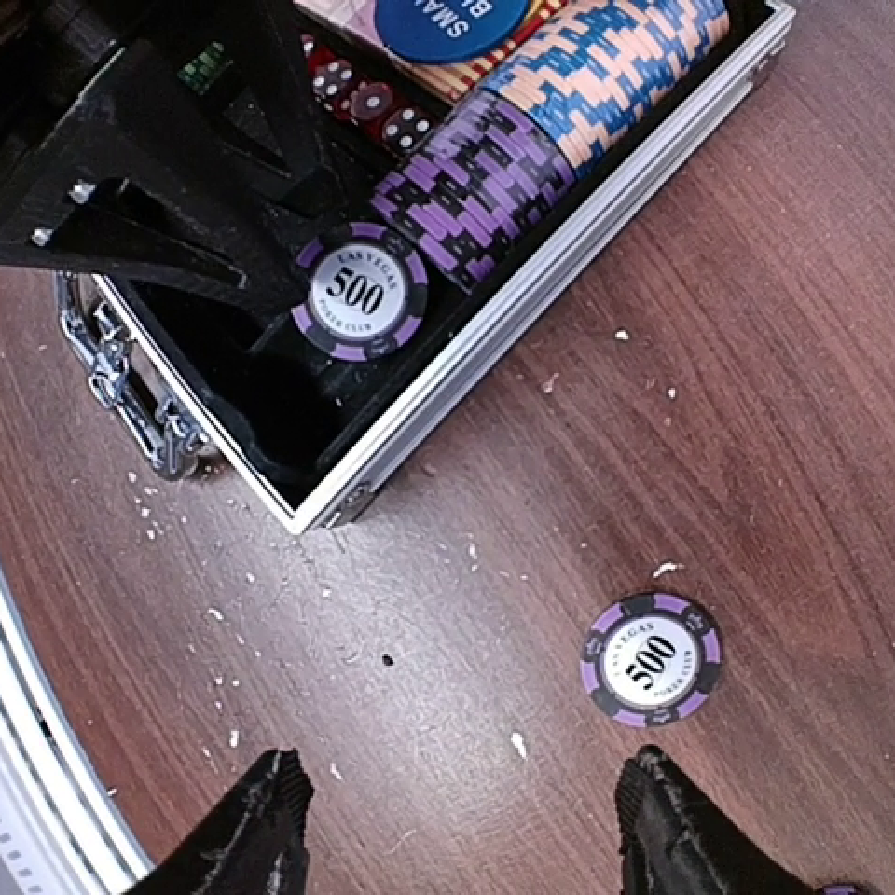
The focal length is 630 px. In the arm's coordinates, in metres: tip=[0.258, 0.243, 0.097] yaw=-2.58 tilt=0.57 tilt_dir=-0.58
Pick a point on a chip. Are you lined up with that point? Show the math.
Chip: at (651, 662)
Spot straight below the gripper: (537, 659)
Error right in the picture ≈ 0.033 m
Error up in the picture ≈ -0.001 m
Picture right, in the arm's axes = (cos(yaw), sin(yaw)) = (cos(-2.58), sin(-2.58)) = (-0.846, -0.533)
Picture up, in the arm's axes = (-sin(yaw), cos(yaw)) = (0.533, -0.846)
Move = error right × picture right + error up × picture up = 0.033 × (-0.846, -0.533) + (-0.001) × (0.533, -0.846) = (-0.028, -0.017) m
Target = tip + move = (0.258, 0.243) + (-0.028, -0.017) = (0.230, 0.226) m
Length of the move = √((-0.028)² + (-0.017)²) = 0.033 m
Lined up (within 0.02 m)? 0.033 ≥ 0.02, so no
